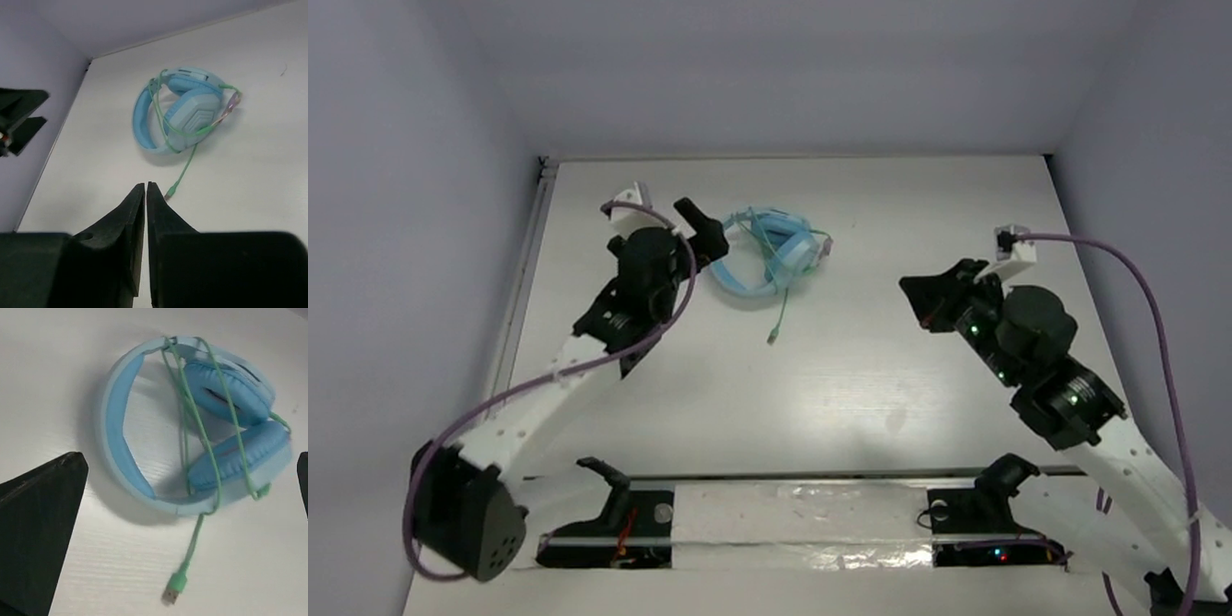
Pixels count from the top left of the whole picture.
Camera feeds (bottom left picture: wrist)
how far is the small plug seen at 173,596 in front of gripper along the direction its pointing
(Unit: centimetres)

0.8 centimetres

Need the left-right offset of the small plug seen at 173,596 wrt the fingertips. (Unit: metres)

0.025 metres left

